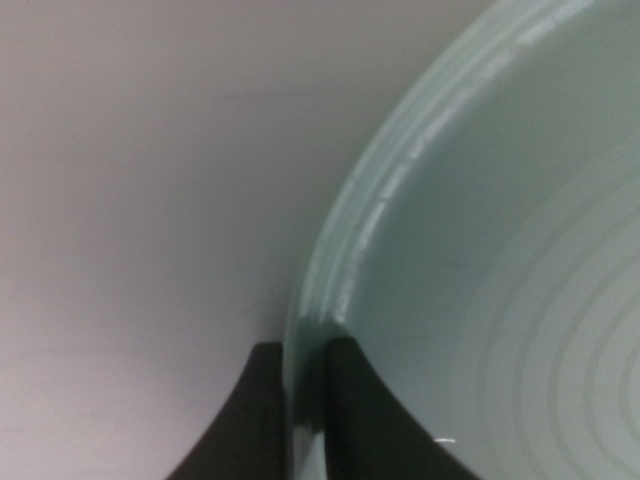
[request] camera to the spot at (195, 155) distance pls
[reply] 9.7 centimeters or so.
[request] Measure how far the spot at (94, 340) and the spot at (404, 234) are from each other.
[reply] I get 6.0 centimeters.
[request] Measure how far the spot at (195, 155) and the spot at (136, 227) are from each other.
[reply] Straight line: 1.6 centimeters.
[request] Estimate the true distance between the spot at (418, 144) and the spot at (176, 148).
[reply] I'd say 4.1 centimeters.
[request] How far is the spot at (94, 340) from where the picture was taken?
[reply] About 10.8 centimeters.
